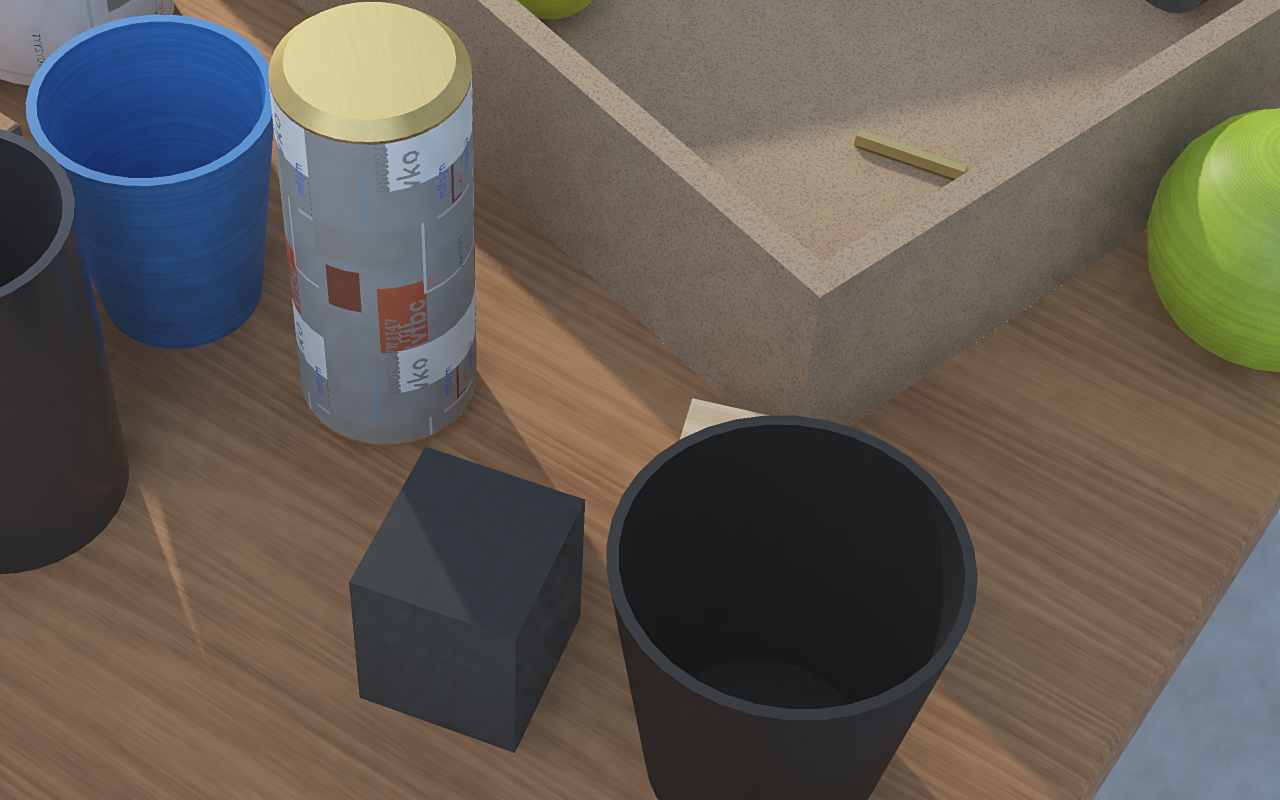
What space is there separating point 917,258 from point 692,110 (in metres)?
0.149

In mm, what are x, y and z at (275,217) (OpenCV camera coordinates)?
(-118, -59, 754)

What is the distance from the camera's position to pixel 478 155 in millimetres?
765

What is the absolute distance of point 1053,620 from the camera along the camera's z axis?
66.8cm

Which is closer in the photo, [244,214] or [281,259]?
[244,214]

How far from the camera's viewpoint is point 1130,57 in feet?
2.677

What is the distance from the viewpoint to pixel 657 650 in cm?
54.6

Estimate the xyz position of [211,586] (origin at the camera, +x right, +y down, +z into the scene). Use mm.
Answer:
(-122, 53, 662)

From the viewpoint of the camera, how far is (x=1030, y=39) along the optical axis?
2.689 feet

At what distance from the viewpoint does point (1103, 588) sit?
0.675 m

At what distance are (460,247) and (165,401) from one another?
119mm

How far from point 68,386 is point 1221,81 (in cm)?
36.6

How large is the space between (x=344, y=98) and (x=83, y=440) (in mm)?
125

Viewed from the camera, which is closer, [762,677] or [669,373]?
[762,677]

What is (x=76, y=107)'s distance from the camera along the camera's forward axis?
0.691 meters

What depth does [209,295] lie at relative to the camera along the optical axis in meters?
0.698

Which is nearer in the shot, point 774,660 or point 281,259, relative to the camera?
point 774,660
